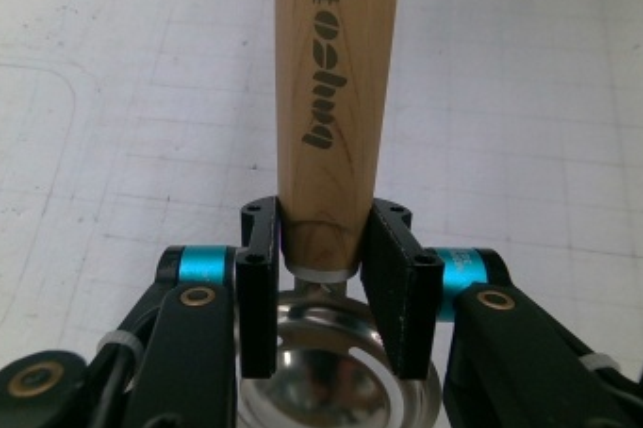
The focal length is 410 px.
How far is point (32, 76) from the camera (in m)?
0.209
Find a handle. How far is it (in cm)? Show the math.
Position in the image: (334, 19)
Opposite edges: (280, 134), (379, 134)
Size in pixels = 379 - 280 = 99 px
Real size ≈ 2.0 cm
Depth = focal length * real size / size in pixels = 410 * 2.0 / 99 = 8.3 cm
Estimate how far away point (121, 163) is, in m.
0.189
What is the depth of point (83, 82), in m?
0.206
